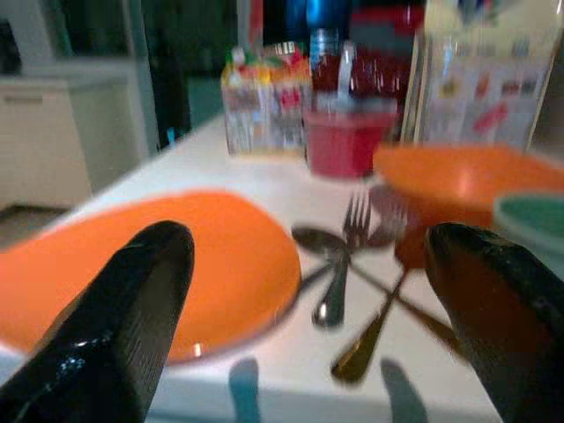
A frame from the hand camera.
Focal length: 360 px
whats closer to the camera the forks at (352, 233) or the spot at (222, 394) the spot at (222, 394)
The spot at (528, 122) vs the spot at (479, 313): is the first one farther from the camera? yes
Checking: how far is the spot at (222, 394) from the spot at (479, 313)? about 6.3 in
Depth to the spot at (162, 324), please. about 3.0 in
